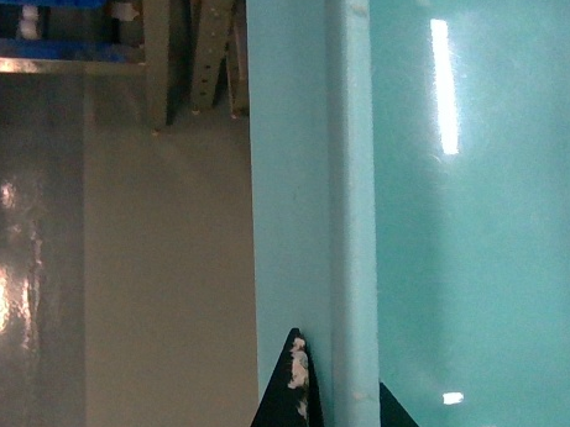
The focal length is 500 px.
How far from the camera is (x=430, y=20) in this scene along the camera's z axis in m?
0.184

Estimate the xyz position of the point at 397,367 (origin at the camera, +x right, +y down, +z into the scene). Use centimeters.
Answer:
(3.7, 5.1, 16.7)

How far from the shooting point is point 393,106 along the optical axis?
17.8 centimetres

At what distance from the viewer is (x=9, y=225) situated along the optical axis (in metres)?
0.851

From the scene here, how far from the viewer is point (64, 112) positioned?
0.930 meters

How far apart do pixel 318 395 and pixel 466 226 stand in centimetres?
12.3

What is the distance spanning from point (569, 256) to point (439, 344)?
64 millimetres

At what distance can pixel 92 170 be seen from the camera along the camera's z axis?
90.9cm

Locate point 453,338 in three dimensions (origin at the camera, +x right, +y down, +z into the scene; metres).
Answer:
(0.058, 0.044, 0.175)

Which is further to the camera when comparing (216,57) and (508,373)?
(216,57)

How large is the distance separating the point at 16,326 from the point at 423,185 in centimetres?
82.3

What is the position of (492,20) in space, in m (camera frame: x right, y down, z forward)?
(0.077, -0.072, 0.192)

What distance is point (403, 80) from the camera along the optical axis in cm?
17.9

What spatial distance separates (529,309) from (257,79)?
0.127 meters

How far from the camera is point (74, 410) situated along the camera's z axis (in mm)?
791

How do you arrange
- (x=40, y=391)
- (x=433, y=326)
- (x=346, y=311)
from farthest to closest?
1. (x=40, y=391)
2. (x=433, y=326)
3. (x=346, y=311)

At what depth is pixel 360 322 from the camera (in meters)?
0.065

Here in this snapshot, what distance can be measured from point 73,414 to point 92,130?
50.2 cm

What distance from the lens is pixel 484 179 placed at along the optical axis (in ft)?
0.603

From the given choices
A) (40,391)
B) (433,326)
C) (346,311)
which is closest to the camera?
(346,311)

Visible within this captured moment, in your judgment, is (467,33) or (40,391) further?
(40,391)

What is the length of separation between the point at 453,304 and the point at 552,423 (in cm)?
5.8

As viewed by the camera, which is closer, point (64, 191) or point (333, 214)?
point (333, 214)
